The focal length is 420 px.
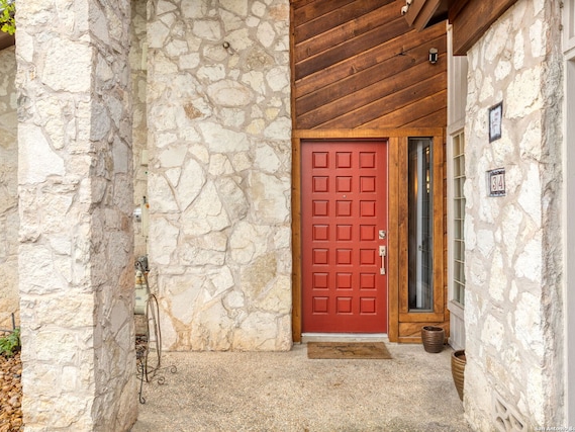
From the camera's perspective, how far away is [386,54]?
166 inches

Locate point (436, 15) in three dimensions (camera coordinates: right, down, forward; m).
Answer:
(1.04, -1.39, 2.90)

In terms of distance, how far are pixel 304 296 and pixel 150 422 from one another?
6.62 ft

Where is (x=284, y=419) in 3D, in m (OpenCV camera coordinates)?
(-0.02, 1.34, 2.77)

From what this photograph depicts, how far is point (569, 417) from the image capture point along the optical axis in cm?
177

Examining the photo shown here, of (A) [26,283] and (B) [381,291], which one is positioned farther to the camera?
(B) [381,291]

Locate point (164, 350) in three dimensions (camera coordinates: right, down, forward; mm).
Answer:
(-1196, 1306, 4110)

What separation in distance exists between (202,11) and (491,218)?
11.0 ft

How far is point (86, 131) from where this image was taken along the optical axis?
212cm

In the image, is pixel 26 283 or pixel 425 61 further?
pixel 425 61

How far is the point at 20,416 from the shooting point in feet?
8.98

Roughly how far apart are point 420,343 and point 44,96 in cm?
379

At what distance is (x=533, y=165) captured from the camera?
1872 millimetres

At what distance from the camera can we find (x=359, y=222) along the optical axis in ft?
14.2

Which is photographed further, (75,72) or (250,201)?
(250,201)

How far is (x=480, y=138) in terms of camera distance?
2487 millimetres

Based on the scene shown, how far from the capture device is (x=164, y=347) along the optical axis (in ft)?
13.5

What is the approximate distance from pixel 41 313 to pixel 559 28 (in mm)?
2751

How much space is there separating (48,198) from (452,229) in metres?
3.44

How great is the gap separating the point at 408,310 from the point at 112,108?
3304 millimetres

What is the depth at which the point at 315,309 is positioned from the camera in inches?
172
